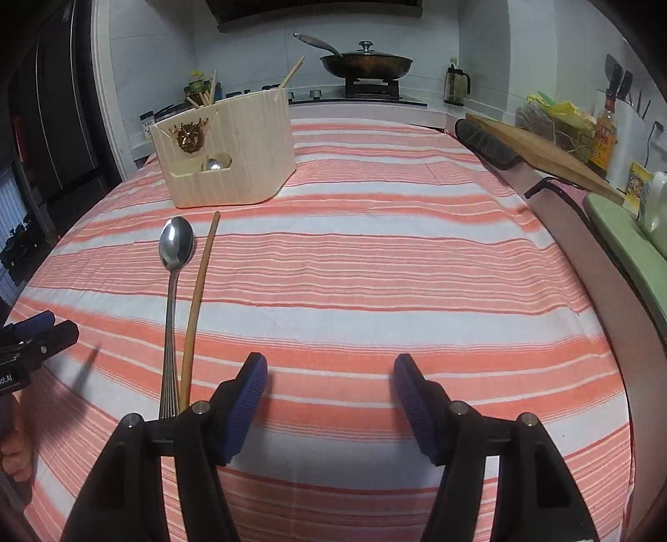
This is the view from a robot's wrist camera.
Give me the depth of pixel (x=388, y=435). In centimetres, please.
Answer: 10.9 centimetres.
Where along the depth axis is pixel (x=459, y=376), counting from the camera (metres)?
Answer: 0.125 metres.
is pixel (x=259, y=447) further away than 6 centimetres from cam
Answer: Yes.
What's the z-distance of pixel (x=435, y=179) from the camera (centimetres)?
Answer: 28.7 centimetres.
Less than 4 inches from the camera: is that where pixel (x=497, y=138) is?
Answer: No.
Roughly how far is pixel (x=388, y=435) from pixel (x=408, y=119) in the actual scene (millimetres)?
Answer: 669 millimetres.
